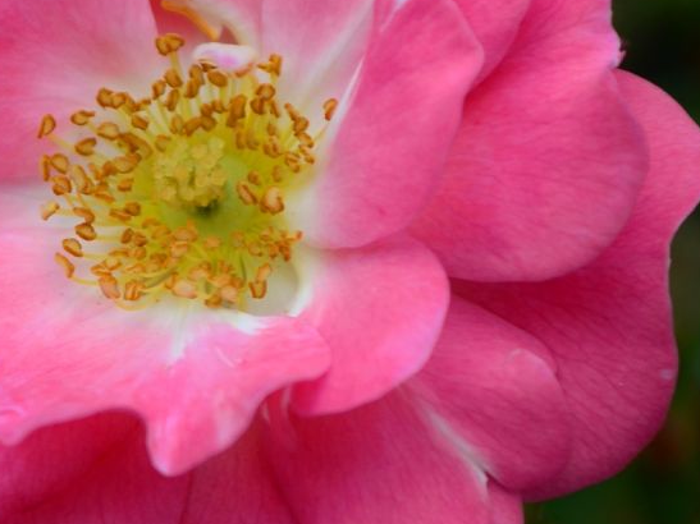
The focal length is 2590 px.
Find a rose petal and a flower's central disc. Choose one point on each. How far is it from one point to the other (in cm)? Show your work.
Rose petal: at (37, 364), depth ≈ 17.9 cm
Flower's central disc: at (182, 182), depth ≈ 19.8 cm
Gap in the image plane ≈ 1.6 cm
Depth gap = 19.8 - 17.9 = 1.9 cm
Total distance = sqrt(gap in the image plane^2 + depth gap^2) = sqrt(1.6^2 + 1.9^2) = 2.5 cm
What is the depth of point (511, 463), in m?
0.171
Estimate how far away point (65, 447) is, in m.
0.173
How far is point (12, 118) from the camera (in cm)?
19.2
